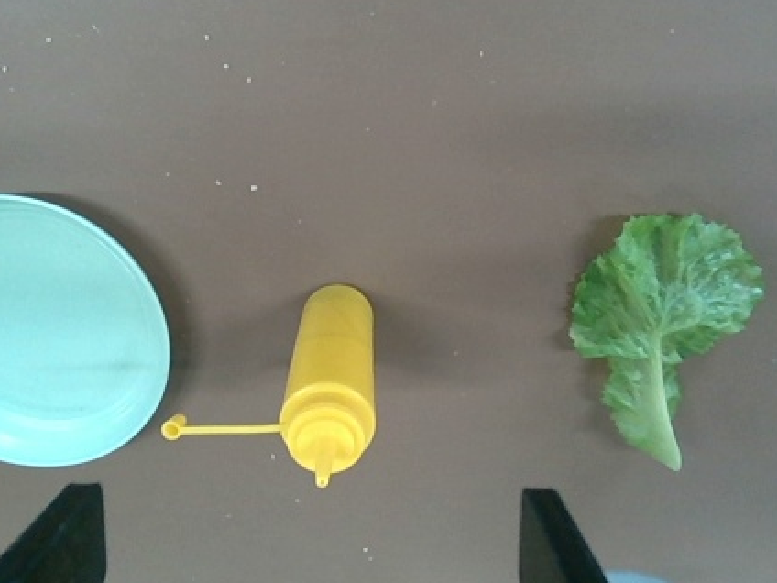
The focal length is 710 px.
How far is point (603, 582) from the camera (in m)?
0.114
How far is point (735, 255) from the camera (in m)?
0.450
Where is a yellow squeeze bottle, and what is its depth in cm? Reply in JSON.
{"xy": [327, 426], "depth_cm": 33.5}
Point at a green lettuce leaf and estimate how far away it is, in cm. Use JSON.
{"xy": [677, 285], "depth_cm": 44.8}
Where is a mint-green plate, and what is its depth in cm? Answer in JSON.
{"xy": [21, 330], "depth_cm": 48.6}
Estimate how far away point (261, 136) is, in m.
0.442
